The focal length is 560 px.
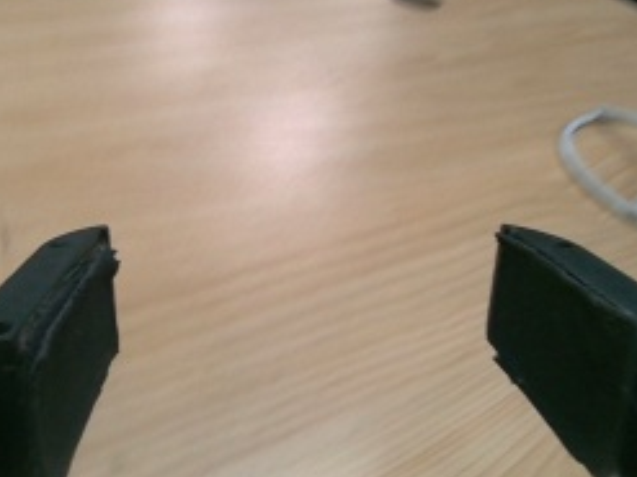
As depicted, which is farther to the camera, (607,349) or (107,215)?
(107,215)

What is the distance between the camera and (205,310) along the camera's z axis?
0.23 m

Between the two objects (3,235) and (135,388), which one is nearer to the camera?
(135,388)

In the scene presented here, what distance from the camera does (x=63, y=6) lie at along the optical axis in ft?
1.34

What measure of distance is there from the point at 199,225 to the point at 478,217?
0.15 metres

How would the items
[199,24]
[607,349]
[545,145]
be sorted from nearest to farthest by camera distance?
[607,349]
[545,145]
[199,24]

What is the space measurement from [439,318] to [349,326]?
0.138ft

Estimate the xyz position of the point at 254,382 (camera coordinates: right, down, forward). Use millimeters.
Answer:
(-25, 55, 213)

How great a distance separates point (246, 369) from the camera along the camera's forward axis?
0.22 meters

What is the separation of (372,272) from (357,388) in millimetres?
64

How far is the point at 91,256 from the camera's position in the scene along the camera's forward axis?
0.08 meters

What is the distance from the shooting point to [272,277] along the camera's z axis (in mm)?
253

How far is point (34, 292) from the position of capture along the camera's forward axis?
0.07 m

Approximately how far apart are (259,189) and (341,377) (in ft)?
0.38

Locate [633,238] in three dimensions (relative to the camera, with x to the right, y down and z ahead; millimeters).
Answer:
(169, 0, 327)

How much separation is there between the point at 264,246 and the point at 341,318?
5.2 cm

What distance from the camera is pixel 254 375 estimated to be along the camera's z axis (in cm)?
21.6

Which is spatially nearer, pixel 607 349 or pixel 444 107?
pixel 607 349

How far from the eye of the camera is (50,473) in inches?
2.65

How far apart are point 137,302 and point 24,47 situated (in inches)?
9.33

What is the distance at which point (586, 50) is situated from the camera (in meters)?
0.52

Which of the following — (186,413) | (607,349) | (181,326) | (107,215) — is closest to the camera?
(607,349)

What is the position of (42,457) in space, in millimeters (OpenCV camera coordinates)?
(-34, 27, 65)
